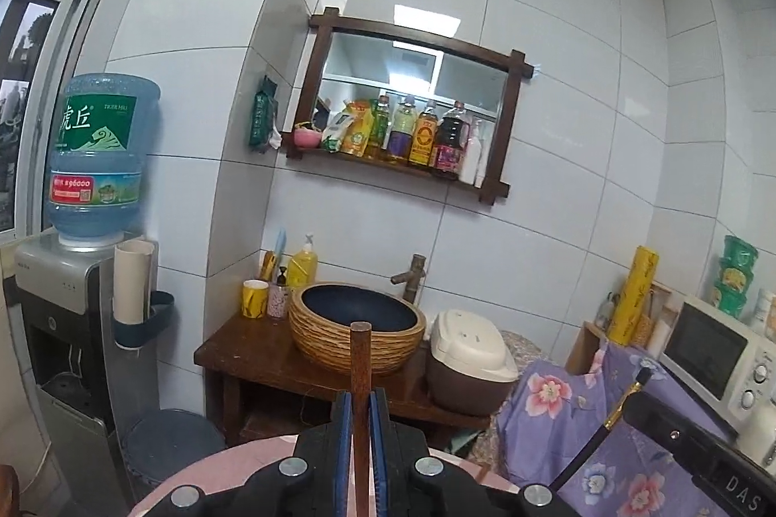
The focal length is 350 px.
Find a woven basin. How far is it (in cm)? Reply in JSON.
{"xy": [395, 337], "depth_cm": 85.3}
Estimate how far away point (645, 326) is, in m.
0.952
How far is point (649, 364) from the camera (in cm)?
81.5
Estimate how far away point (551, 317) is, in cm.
123.2
